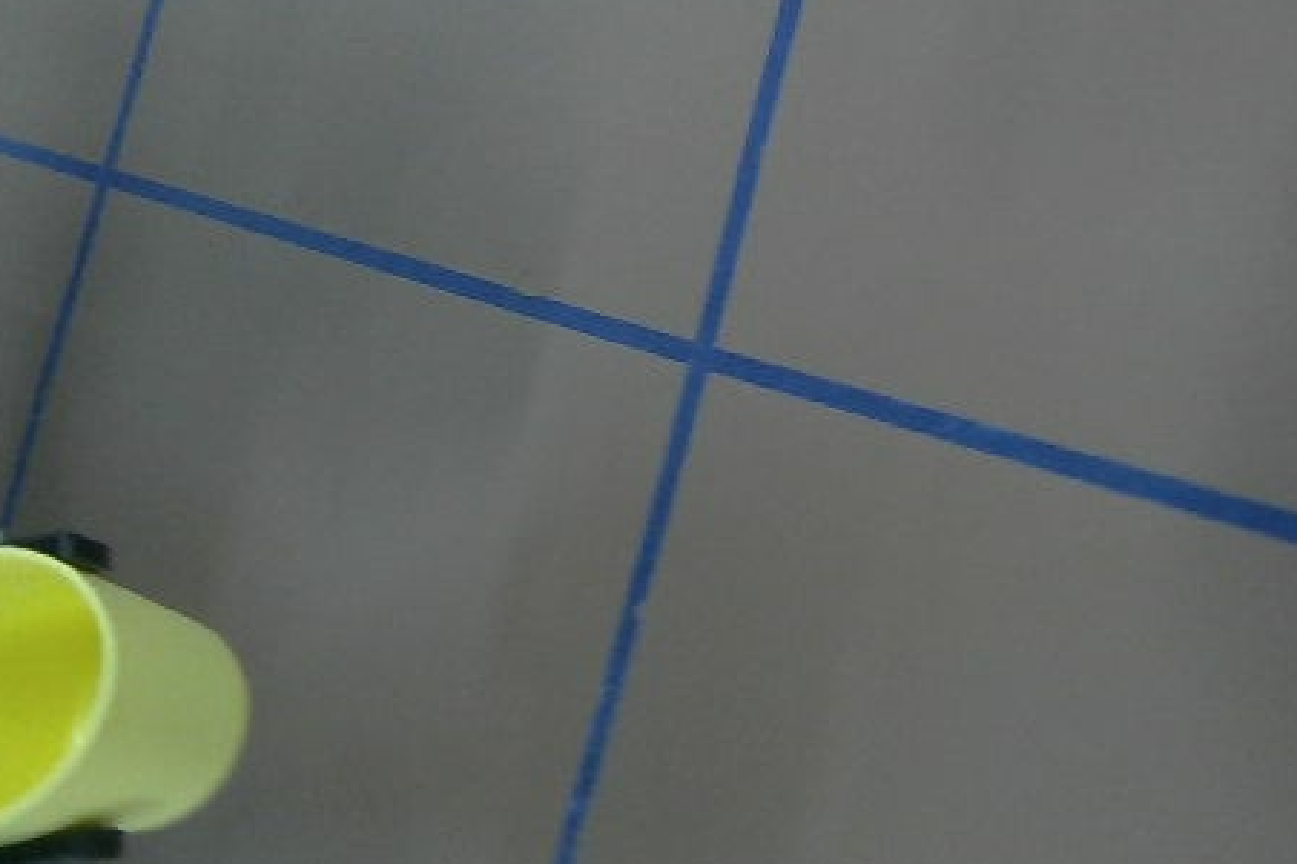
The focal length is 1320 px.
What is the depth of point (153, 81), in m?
0.712
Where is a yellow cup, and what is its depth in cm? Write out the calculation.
Pixel: (44, 638)
Opposite edges: (68, 566), (68, 828)
Size in the image = 828 - 566 = 262 px
True size ≈ 6.4 cm
Depth = focal length * true size / size in the image = 1320 * 6.4 / 262 = 32.2 cm
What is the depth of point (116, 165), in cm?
71.5
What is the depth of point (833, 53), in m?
0.522
